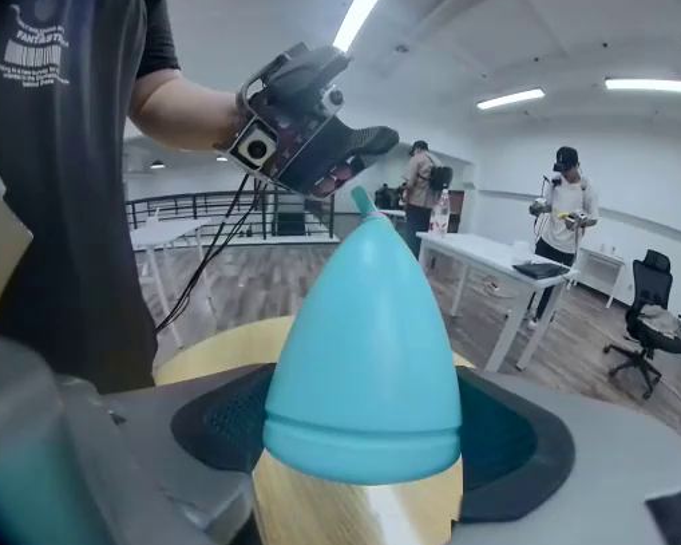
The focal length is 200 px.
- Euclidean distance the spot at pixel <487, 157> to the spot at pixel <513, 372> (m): 6.56
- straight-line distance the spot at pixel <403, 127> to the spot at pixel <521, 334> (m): 5.34
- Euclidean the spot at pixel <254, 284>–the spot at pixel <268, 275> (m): 0.38
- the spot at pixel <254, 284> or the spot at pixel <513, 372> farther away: spot at pixel <254, 284>
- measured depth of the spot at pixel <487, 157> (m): 4.89
